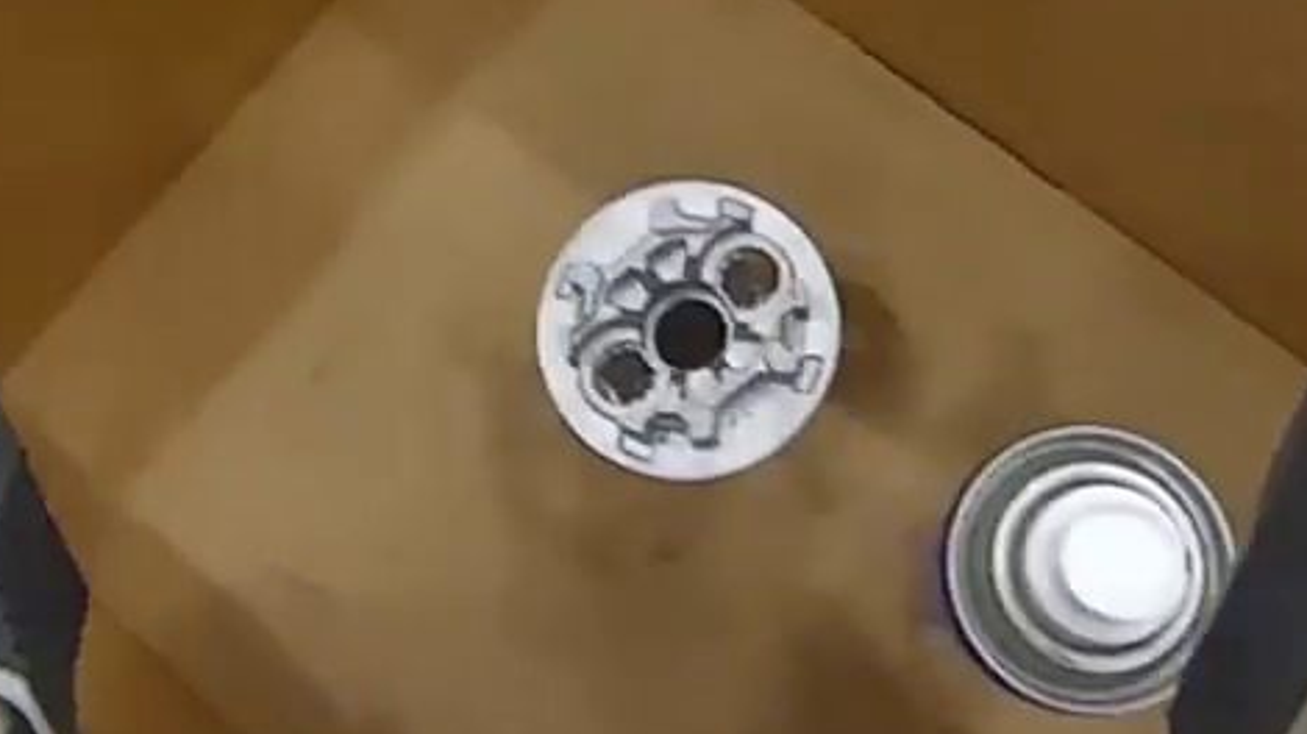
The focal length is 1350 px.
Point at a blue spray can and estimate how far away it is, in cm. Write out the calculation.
Position in the image: (1091, 563)
Edges: (1013, 696), (1145, 439)
Span in pixels = √((1145 − 1013)² + (696 − 439)²) = 289 px
Actual span ≈ 4.3 cm
Distance from the camera = focal length × actual span ÷ span in pixels = 1350 × 4.3 ÷ 289 = 20.1 cm
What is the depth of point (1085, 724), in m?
0.288
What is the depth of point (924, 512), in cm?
30.2
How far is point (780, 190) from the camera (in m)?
0.323
